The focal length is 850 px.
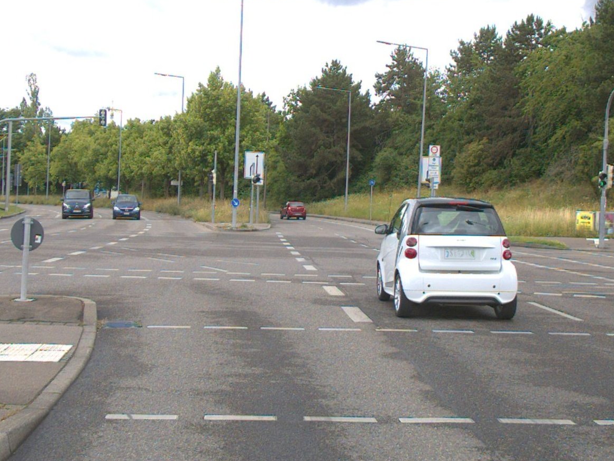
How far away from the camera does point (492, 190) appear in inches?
2626

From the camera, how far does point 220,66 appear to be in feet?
208

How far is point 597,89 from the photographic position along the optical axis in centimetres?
5447

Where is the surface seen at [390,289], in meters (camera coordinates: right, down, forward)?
(1.23, 0.84, 12.74)

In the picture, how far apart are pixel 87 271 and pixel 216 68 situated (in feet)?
154

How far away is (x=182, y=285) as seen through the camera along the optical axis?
14845mm

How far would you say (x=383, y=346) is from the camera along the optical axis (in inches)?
354

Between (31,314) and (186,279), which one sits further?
(186,279)

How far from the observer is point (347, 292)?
14248 millimetres

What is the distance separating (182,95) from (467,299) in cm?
6320

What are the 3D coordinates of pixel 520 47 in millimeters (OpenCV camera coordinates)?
(17473, -14265, 69959)

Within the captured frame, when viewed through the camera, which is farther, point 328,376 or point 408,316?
point 408,316

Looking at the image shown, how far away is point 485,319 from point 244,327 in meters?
3.32

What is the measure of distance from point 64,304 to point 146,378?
3.84 metres

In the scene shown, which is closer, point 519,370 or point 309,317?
point 519,370

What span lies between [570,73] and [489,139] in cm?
1009

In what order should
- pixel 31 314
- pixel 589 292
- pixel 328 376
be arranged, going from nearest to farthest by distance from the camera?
pixel 328 376 < pixel 31 314 < pixel 589 292

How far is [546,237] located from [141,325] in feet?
91.7

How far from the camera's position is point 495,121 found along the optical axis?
70.6 m

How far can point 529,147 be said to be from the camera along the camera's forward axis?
70161mm

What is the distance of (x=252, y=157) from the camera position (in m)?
53.2

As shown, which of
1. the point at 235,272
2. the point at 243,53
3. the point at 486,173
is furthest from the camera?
the point at 486,173

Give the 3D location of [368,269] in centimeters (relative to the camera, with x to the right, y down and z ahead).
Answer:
(142, 85, 1986)
